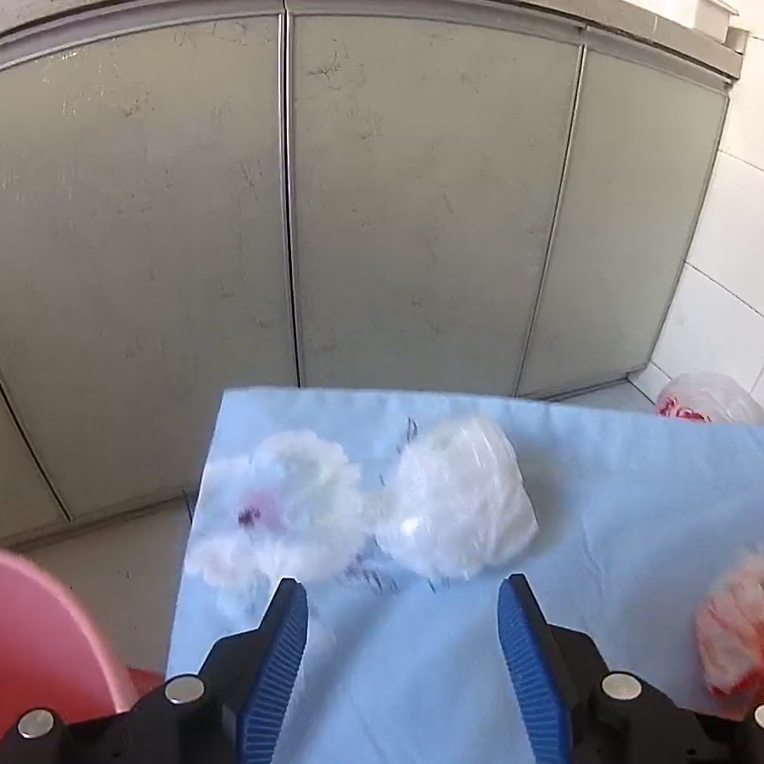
[INFO] the white plastic bag @ 454,513 physical width: 59 mm
[INFO] the white plastic bag @ 454,513 depth value: 187 mm
